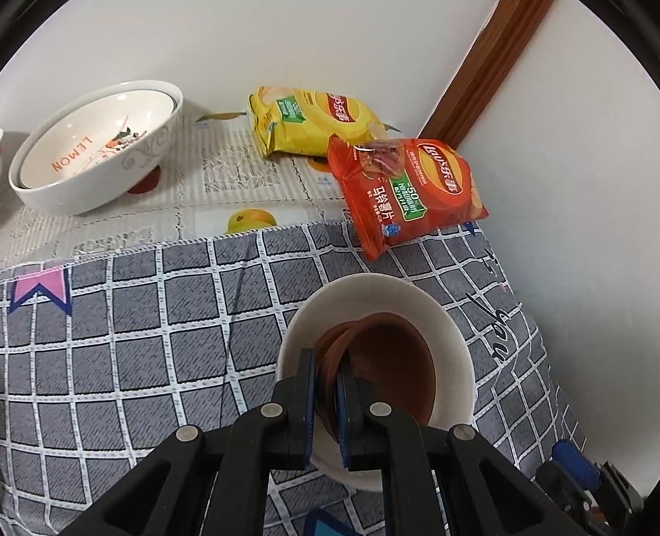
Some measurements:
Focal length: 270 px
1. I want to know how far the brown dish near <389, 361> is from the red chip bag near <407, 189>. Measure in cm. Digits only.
16.3
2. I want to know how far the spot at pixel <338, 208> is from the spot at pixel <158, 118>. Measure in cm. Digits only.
21.9
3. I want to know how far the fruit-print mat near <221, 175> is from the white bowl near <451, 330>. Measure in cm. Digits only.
24.3
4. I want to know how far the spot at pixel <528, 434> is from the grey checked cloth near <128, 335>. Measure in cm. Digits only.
37.5
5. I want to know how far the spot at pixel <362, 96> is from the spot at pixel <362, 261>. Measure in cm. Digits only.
30.9
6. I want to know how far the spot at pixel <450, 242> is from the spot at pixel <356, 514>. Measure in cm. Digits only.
29.3
